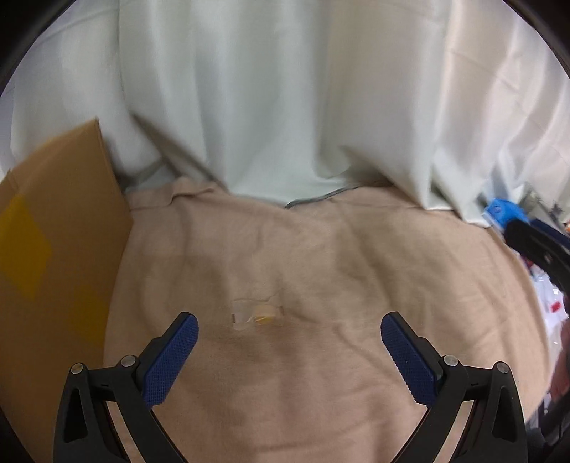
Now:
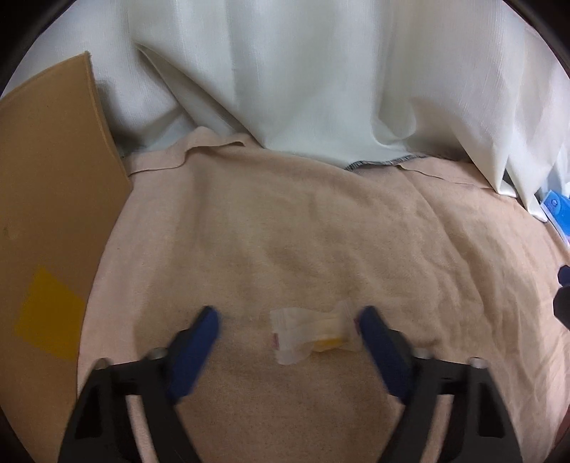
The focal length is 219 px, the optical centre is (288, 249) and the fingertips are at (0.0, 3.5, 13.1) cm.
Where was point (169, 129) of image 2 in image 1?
[156, 172]
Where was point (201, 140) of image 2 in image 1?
[183, 188]
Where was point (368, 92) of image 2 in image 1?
[308, 141]
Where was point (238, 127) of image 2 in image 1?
[210, 176]
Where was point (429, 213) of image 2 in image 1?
[346, 235]
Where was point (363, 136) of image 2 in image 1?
[305, 176]
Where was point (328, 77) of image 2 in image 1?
[275, 134]
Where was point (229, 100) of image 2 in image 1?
[202, 159]
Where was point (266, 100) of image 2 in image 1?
[229, 158]
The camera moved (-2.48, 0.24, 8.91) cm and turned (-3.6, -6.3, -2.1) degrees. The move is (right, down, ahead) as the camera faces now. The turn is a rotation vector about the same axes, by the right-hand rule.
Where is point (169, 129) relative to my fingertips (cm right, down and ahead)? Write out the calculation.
Match in image 1: (156, 172)
Lens distortion: too large to triangulate
Estimated depth ≈ 22.1 cm
Right of the camera ≈ -15.3 cm
Down from the camera ≈ -15.4 cm
From the fingertips = (right, down, depth) − fingertips = (-15.3, -15.4, 22.1) − (0.0, 3.5, 13.1) = (-15.3, -18.9, 9.0) cm
Would the fingertips close on that exact spot? no
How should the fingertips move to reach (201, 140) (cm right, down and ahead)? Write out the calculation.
Match in image 1: (183, 188)
Lens distortion: too large to triangulate
Estimated depth ≈ 19.1 cm
Right of the camera ≈ -8.9 cm
Down from the camera ≈ -11.1 cm
From the fingertips = (right, down, depth) − fingertips = (-8.9, -11.1, 19.1) − (0.0, 3.5, 13.1) = (-8.9, -14.6, 6.0) cm
Would the fingertips close on that exact spot? no
